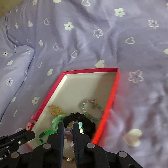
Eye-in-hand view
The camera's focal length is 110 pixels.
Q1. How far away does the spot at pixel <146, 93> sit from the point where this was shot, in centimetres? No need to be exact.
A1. approx. 21 cm

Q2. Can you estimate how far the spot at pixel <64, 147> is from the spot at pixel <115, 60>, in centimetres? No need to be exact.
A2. approx. 30 cm

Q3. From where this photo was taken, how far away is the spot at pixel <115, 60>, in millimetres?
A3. approx. 336 mm

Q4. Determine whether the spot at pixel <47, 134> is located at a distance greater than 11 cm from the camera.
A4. yep

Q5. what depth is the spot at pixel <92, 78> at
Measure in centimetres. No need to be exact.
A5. approx. 33 cm

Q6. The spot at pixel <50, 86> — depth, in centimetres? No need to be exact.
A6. approx. 41 cm

